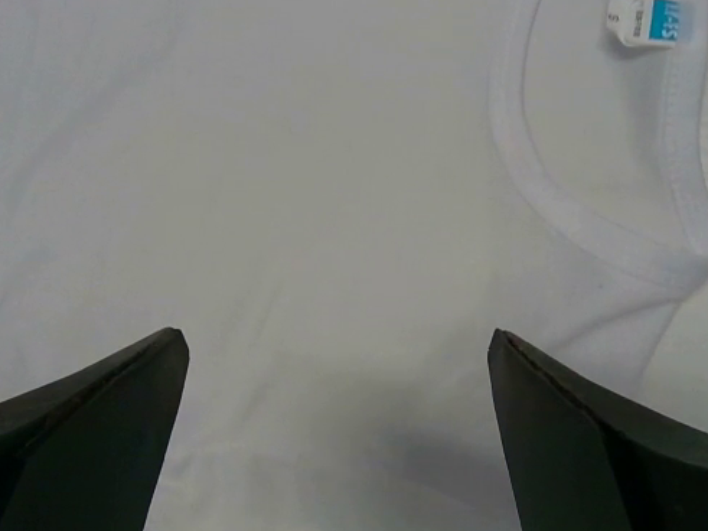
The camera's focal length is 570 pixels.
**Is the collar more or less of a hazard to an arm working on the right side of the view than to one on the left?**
more

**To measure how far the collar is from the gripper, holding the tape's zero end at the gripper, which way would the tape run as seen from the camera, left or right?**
right

